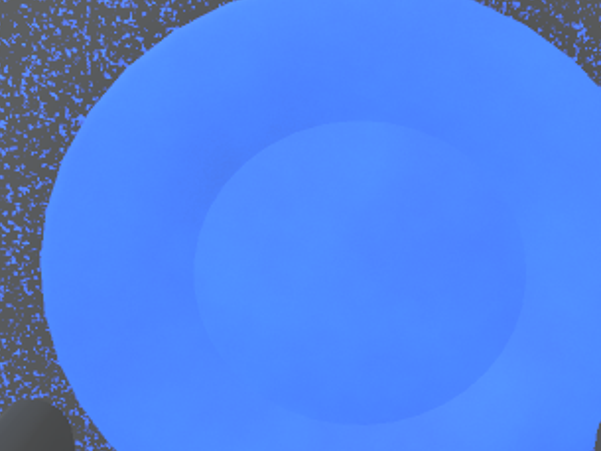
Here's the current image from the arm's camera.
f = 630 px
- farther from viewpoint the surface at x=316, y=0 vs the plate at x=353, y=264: the plate at x=353, y=264
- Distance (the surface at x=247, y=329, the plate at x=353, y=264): 46mm
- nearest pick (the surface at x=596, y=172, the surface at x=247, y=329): the surface at x=596, y=172
